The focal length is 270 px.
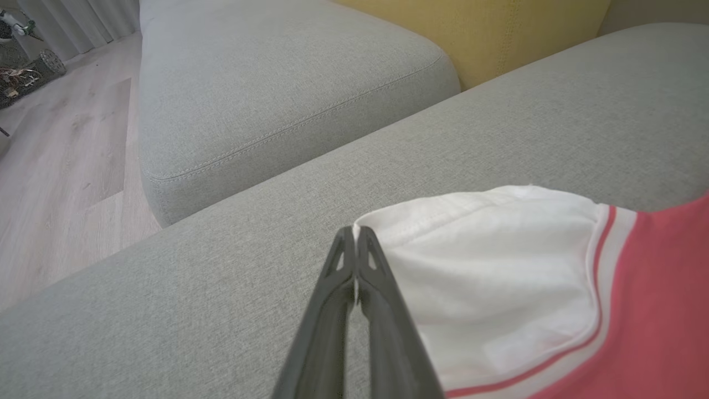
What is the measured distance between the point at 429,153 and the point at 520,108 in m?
0.11

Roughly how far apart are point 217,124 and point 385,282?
39.1 centimetres

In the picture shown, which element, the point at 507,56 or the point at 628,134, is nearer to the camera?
the point at 628,134

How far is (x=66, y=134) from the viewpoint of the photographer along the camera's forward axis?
128.3 cm

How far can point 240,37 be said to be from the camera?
54.1 centimetres

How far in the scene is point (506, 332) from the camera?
0.426 ft

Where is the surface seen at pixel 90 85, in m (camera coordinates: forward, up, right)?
(1.707, 0.844, -1.763)

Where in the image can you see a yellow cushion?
[471, 33]

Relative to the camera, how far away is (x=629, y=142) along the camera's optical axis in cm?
20.4

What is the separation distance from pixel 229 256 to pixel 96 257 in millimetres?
832

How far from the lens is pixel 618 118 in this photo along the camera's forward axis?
0.23 m

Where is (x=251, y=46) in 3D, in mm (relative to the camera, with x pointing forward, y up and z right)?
(505, 314, -195)

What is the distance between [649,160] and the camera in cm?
18.9

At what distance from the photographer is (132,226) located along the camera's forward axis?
0.80m

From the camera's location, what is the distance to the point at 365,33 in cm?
49.1

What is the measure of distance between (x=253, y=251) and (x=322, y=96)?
0.930 feet

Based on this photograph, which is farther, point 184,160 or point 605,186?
point 184,160

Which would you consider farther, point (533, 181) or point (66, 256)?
point (66, 256)
